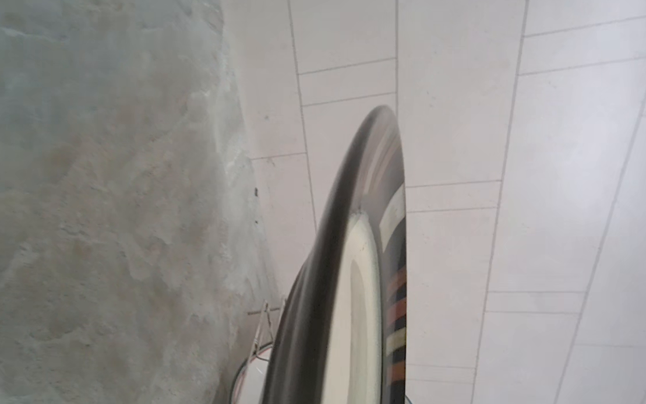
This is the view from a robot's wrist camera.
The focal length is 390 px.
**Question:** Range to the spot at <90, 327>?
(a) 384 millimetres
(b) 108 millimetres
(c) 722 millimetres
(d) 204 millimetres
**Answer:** d

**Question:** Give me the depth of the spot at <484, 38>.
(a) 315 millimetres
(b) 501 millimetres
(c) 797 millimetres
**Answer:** b

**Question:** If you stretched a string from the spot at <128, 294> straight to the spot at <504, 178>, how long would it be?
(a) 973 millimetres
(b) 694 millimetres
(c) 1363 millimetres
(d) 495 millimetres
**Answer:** d

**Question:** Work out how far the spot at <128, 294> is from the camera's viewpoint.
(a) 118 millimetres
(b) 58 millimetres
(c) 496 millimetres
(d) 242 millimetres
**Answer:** d

